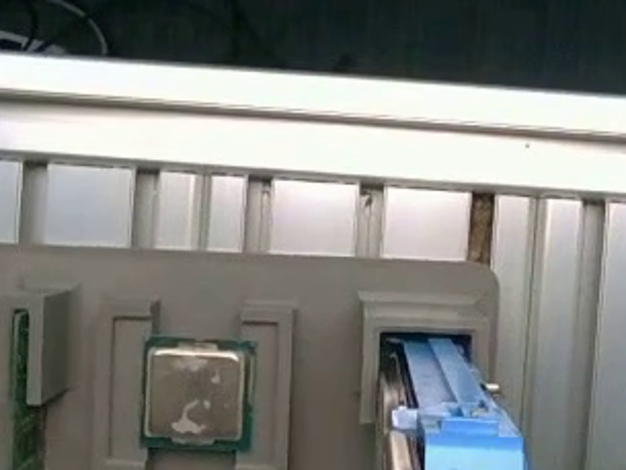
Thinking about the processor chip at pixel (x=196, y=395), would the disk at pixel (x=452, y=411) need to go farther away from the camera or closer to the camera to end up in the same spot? Farther.
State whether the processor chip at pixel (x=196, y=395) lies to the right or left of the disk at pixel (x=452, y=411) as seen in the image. Left.
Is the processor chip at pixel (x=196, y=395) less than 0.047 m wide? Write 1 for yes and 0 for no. 1
